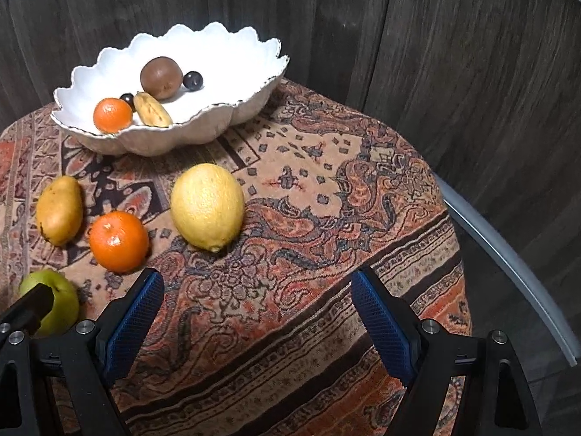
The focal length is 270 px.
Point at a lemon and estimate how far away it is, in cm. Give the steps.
Pixel: (207, 208)
Edge pixels: (182, 174), (234, 238)
Apparent size = sqrt((234 - 182)^2 + (238 - 174)^2) = 82 px
Physical size ≈ 5.7 cm
Distance = focal length * physical size / apparent size = 270 * 5.7 / 82 = 18.8 cm
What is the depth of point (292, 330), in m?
0.160
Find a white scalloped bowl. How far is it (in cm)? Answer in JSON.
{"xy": [239, 68], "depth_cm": 34.5}
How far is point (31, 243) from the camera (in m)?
0.193
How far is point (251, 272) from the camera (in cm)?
18.9
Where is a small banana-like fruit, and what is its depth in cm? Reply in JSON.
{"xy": [151, 113], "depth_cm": 26.3}
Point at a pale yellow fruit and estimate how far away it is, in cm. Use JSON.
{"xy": [58, 208], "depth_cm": 18.3}
